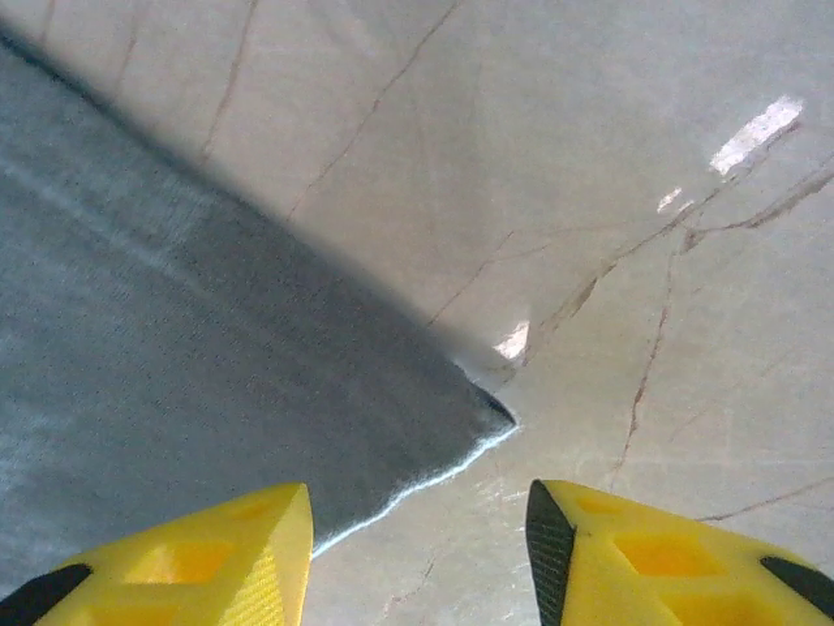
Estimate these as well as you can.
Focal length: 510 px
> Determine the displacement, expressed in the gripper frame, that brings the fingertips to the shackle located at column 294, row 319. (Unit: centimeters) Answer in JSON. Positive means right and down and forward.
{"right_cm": null, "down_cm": null, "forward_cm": null}
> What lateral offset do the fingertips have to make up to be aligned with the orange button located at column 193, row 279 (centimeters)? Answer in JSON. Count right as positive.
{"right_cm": null}
